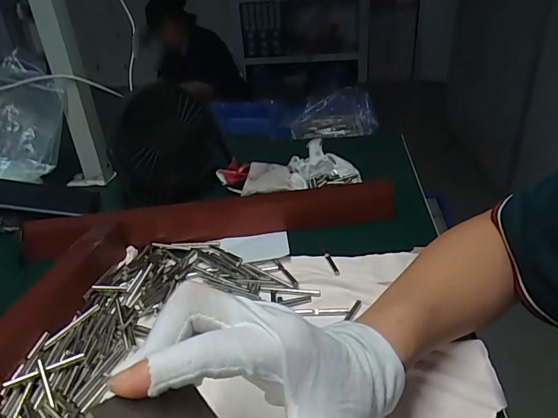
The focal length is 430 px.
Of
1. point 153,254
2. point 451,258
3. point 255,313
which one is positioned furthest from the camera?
point 153,254

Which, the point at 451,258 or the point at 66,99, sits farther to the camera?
the point at 66,99

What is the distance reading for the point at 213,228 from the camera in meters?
0.460

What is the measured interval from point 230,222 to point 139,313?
0.435 feet

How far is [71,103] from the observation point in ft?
1.800

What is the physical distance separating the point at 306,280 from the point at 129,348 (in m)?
0.157

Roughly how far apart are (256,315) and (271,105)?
4.745 feet

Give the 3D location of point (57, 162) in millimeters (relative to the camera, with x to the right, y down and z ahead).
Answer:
(-301, -63, 587)

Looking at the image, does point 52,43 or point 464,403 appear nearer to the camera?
point 464,403

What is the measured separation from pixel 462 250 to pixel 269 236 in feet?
0.678

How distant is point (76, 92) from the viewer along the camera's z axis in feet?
1.781

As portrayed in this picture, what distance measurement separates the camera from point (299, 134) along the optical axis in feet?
4.646

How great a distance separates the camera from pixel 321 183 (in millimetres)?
534

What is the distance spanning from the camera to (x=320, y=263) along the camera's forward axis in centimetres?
40.8

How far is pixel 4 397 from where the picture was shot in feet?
0.993

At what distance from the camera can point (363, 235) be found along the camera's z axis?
18.61 inches

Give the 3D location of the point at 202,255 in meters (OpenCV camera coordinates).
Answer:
(-0.075, 0.046, 0.426)

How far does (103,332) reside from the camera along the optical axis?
1.166 ft

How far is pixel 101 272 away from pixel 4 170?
0.881 feet

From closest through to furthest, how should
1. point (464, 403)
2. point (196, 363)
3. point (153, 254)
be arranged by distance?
point (196, 363) < point (464, 403) < point (153, 254)

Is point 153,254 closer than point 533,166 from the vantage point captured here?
Yes

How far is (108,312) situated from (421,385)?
0.849 ft

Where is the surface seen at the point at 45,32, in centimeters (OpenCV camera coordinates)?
(-27.4, -20.7, 50.6)
